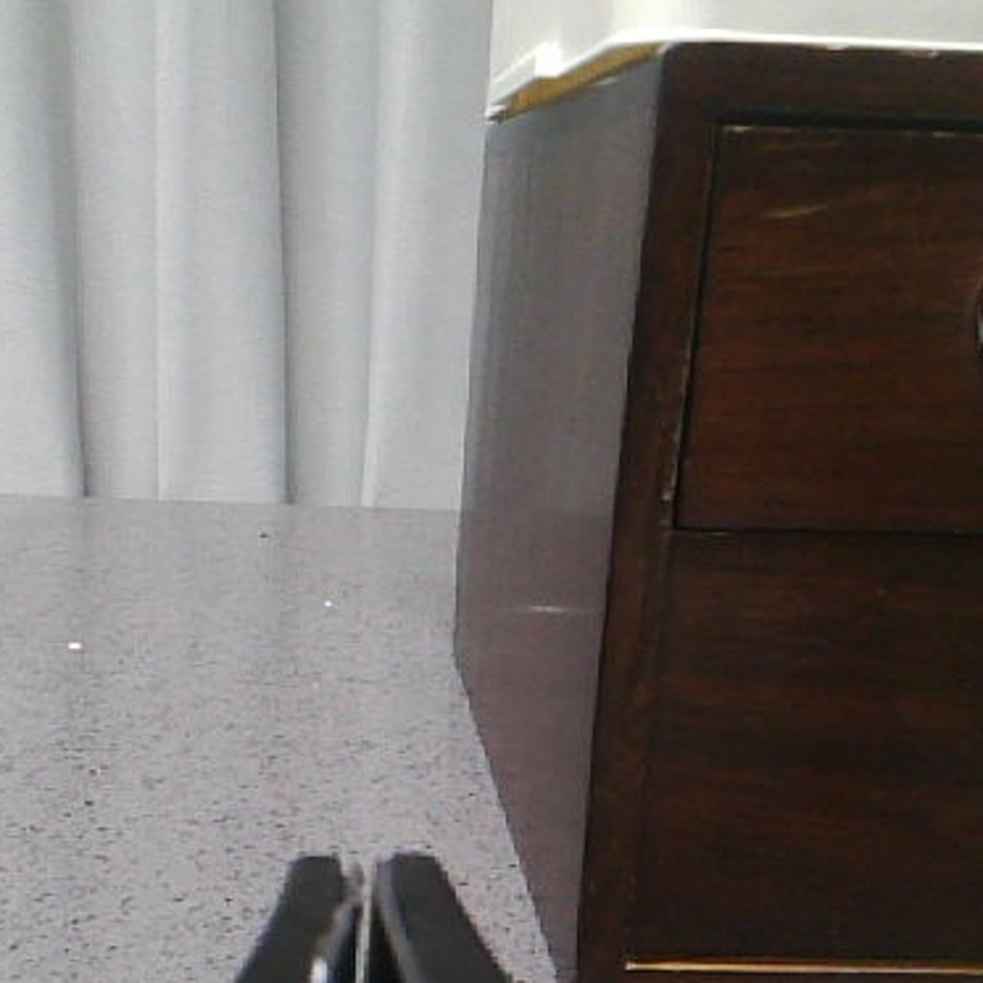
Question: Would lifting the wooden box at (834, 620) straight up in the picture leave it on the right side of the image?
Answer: yes

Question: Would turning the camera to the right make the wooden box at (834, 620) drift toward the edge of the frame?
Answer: no

